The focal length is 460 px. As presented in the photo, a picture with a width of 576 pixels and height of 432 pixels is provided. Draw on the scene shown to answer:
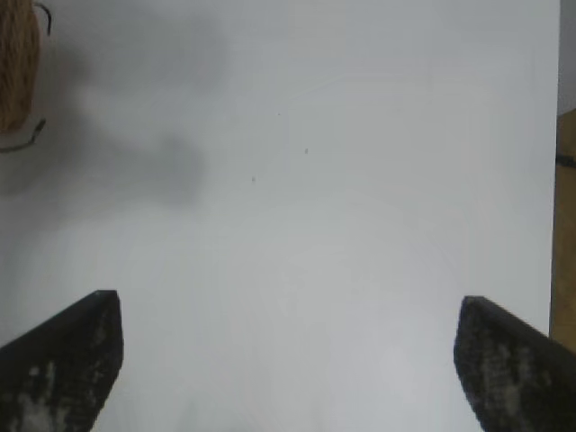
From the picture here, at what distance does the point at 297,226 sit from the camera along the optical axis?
0.42m

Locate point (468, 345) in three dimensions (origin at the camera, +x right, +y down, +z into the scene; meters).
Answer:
(0.044, 0.035, 0.115)

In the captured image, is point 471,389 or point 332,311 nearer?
point 471,389

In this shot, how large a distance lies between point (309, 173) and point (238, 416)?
0.22 meters

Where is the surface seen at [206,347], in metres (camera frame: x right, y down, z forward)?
(-0.072, 0.121, 0.395)

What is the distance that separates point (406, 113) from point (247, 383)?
283 mm

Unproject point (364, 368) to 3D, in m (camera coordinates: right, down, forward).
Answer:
(0.063, 0.139, 0.397)

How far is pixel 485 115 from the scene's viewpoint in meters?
0.44

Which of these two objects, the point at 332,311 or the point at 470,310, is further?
the point at 332,311

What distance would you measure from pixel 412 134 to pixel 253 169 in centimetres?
15.3

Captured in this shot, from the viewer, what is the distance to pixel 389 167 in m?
0.43

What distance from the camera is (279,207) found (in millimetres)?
418

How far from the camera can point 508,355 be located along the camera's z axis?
0.321 feet

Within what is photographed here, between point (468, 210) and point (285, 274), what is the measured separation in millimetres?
177

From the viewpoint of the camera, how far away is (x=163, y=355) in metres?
0.39

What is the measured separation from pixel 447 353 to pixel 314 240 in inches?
5.90

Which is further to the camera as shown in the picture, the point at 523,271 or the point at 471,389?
the point at 523,271

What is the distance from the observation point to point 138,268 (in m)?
0.40

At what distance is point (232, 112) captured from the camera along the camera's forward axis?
0.43m

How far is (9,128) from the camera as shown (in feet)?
1.33

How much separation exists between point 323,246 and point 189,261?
0.12 meters
